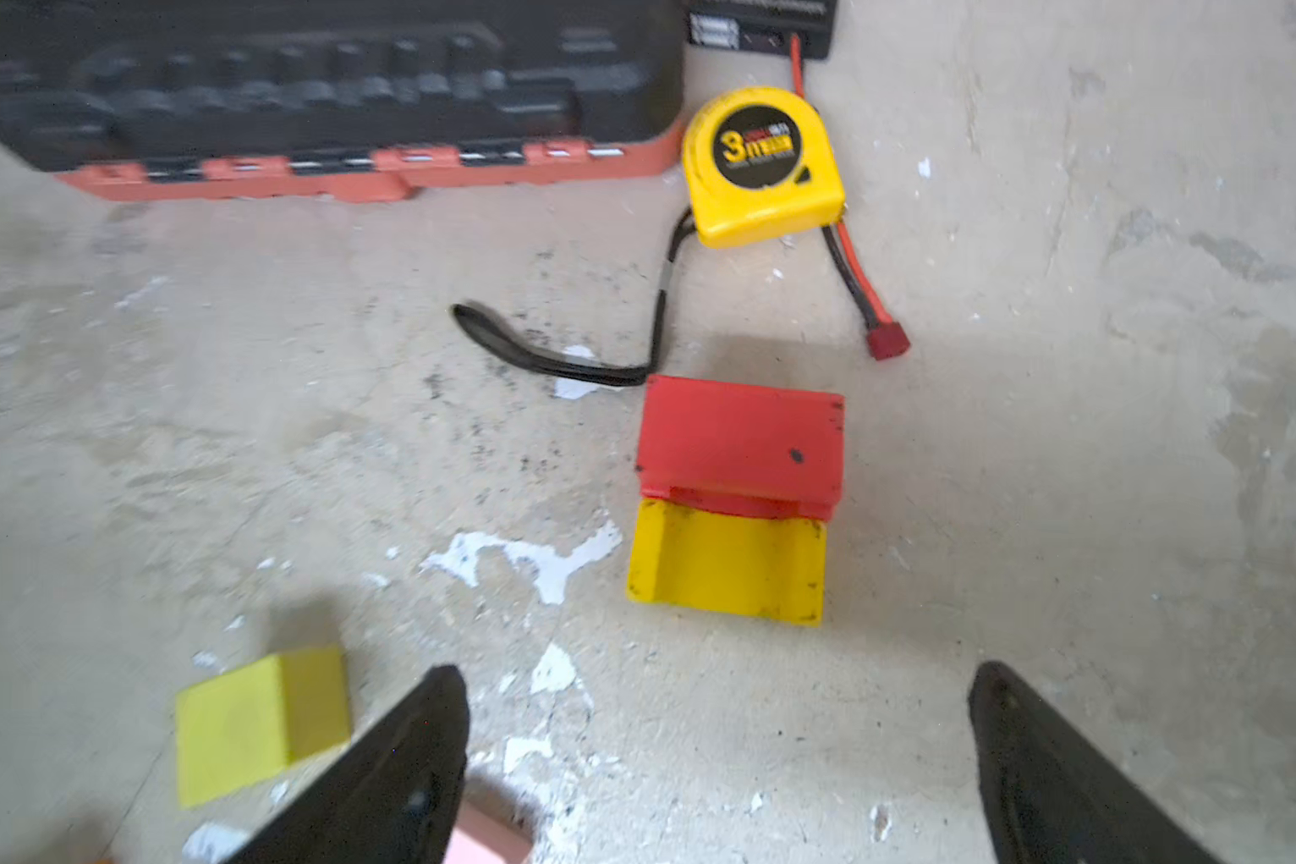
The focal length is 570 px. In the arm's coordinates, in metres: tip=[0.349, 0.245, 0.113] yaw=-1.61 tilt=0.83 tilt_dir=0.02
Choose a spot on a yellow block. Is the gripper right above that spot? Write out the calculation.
Yellow block: at (726, 569)
Where the gripper would land: (727, 653)
Error right in the image ≈ 0.001 m
Error up in the image ≈ 0.024 m
Image right, in the arm's axes = (cos(yaw), sin(yaw)) = (cos(-1.61), sin(-1.61)) = (-0.039, -0.999)
Image up, in the arm's axes = (-sin(yaw), cos(yaw)) = (0.999, -0.039)
Move = error right × image right + error up × image up = 0.001 × (-0.039, -0.999) + 0.024 × (0.999, -0.039) = (0.024, -0.002) m
Target = tip + move = (0.349, 0.245) + (0.024, -0.002) = (0.373, 0.243) m
Distance to move = √(0.024² + (-0.002)²) = 0.024 m
Lined up (within 0.02 m)? 0.024 ≥ 0.02, so no
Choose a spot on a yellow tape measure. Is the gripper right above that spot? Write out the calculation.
Yellow tape measure: at (761, 168)
Where the gripper would land: (727, 653)
Error right in the image ≈ 0.016 m
Error up in the image ≈ 0.158 m
Image right, in the arm's axes = (cos(yaw), sin(yaw)) = (cos(-1.61), sin(-1.61)) = (-0.039, -0.999)
Image up, in the arm's axes = (-sin(yaw), cos(yaw)) = (0.999, -0.039)
Move = error right × image right + error up × image up = 0.016 × (-0.039, -0.999) + 0.158 × (0.999, -0.039) = (0.157, -0.022) m
Target = tip + move = (0.349, 0.245) + (0.157, -0.022) = (0.506, 0.223) m
Distance to move = √(0.157² + (-0.022)²) = 0.159 m
Lined up (within 0.02 m)? 0.159 ≥ 0.02, so no
